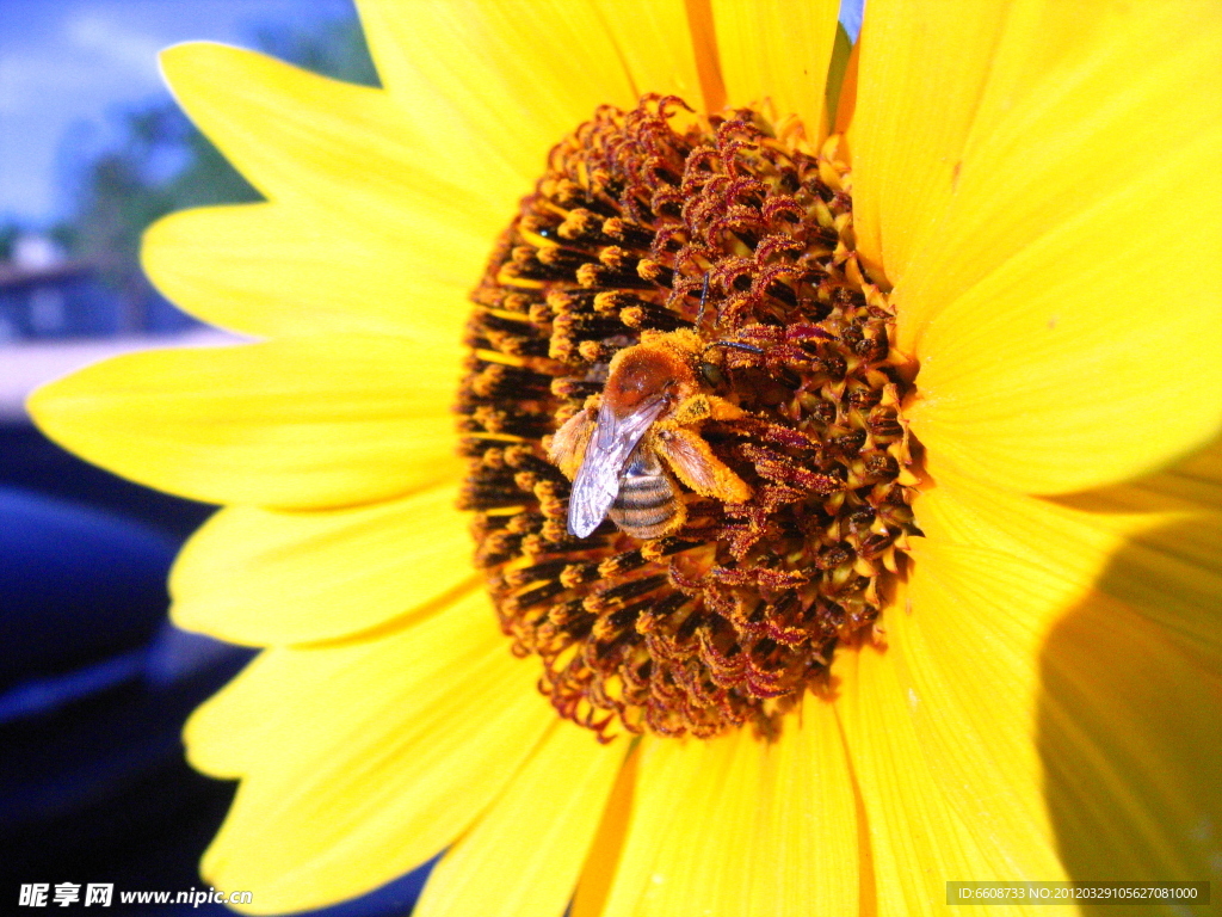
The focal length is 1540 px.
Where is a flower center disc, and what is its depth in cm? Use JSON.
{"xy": [703, 424], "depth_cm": 9.4}
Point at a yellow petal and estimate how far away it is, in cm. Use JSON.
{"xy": [264, 419], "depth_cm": 11.9}
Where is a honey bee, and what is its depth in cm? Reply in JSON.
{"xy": [645, 437], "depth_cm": 9.5}
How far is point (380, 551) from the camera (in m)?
0.12
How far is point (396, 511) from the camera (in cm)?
11.9
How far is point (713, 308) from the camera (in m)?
0.10
